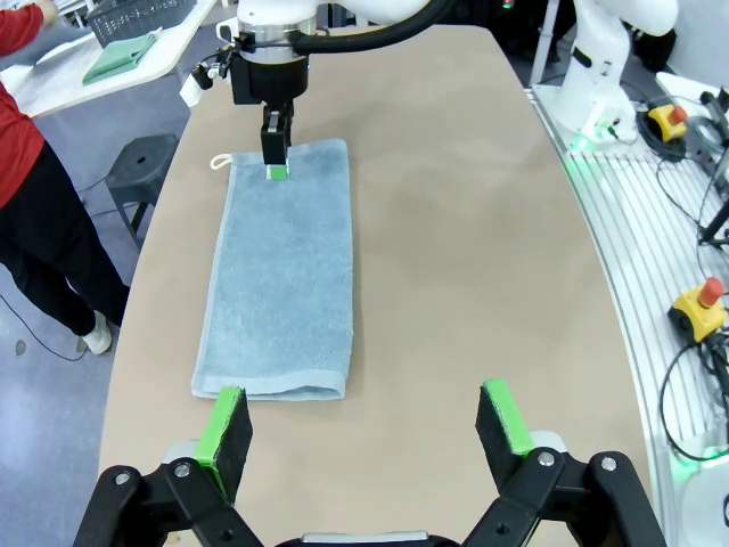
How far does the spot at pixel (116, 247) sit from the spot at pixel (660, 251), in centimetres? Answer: 196.6 centimetres
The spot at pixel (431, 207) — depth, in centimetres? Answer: 51.2 centimetres
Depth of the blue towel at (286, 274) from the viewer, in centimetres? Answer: 47.0 centimetres
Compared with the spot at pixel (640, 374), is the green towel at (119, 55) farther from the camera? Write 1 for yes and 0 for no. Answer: 1
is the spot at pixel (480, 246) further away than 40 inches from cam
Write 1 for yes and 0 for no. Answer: 0
